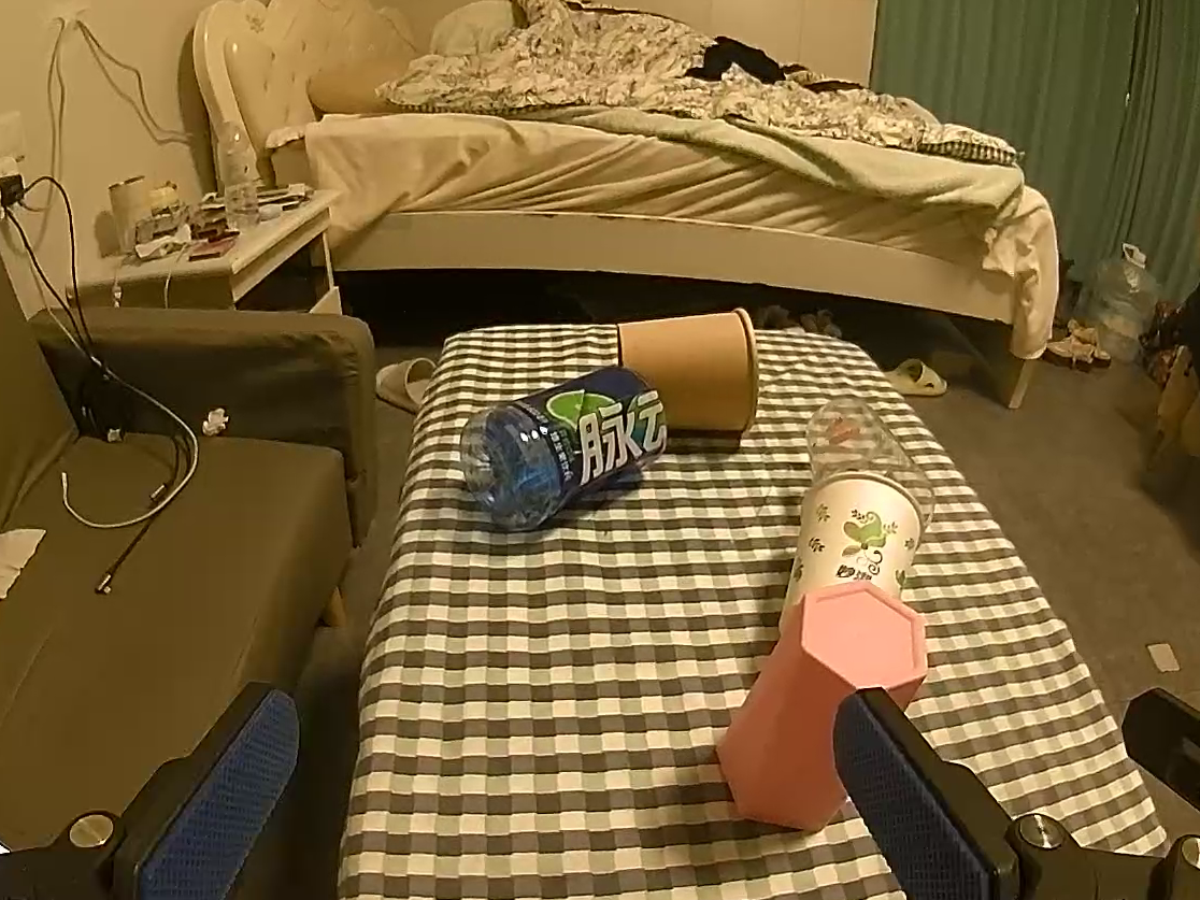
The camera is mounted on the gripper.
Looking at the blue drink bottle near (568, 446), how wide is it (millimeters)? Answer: 66 mm
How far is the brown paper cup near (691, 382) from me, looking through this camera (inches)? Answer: 16.5 in
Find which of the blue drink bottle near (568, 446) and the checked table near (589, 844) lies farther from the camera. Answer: the blue drink bottle
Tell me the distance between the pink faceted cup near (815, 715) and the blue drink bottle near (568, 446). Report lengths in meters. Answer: 0.199 m
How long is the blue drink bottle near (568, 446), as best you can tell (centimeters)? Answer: 12.7 cm
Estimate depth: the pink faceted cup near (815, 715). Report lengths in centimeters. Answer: 20.9 cm
